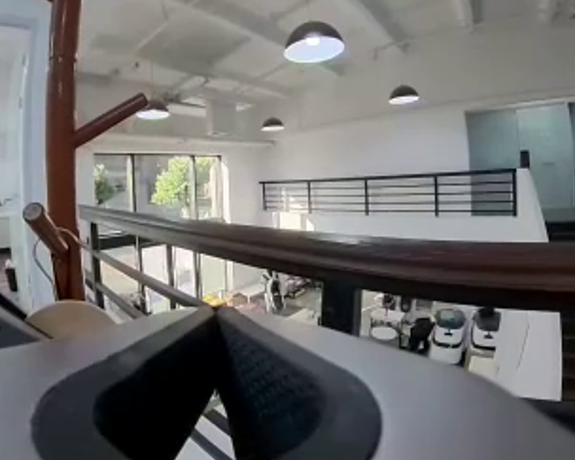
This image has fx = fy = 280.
| the surface at (x=137, y=16) depth from viewpoint | 2.68 m |
| the surface at (x=403, y=125) camera depth | 5.36 m |
| the surface at (x=248, y=114) depth (from camera) | 6.27 m |
| depth of the surface at (x=324, y=33) | 2.00 m |
| sensor-to-surface at (x=307, y=209) distance | 7.06 m |
| the surface at (x=316, y=212) camera distance | 6.94 m |
| the surface at (x=409, y=0) z-depth | 3.50 m |
| 3D dist the surface at (x=248, y=114) to the surface at (x=409, y=0) | 4.07 m |
